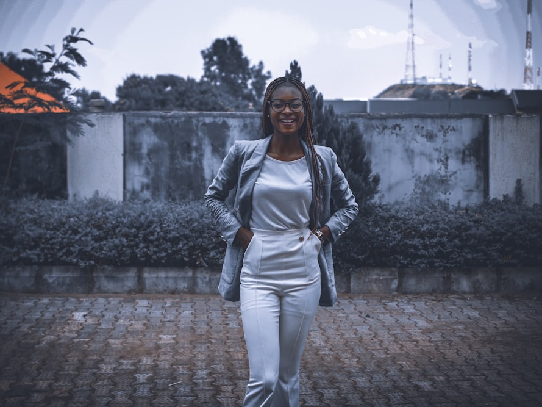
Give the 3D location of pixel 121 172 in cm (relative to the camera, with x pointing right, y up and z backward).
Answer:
(-262, 55, -1044)

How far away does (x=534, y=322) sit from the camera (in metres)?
6.65

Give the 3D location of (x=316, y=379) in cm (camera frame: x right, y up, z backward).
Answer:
(37, -144, -490)

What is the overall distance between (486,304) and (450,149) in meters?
3.95

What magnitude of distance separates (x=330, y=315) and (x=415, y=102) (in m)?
12.1

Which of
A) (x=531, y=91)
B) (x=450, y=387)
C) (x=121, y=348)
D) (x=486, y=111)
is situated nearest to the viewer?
(x=450, y=387)

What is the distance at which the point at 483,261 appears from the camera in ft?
25.7

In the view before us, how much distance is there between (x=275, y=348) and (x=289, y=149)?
3.66ft

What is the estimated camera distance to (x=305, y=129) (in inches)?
137

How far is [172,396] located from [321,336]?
2.03 meters

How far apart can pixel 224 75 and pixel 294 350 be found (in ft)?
164

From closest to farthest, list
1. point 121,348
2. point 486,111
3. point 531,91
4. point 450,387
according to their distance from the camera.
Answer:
point 450,387, point 121,348, point 531,91, point 486,111

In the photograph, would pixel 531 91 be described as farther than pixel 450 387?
Yes

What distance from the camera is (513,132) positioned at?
1061 cm

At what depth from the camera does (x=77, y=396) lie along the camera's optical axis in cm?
444

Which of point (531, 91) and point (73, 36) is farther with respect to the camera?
point (531, 91)

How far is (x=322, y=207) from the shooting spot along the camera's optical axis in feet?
11.4

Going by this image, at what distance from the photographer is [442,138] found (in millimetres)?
10619

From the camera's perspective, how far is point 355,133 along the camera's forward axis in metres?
7.95

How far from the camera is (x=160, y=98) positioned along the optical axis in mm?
30845

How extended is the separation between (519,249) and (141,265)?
494 centimetres

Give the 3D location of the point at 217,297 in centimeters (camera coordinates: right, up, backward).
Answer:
(-69, -120, -765)

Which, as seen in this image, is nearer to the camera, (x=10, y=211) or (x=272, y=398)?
(x=272, y=398)
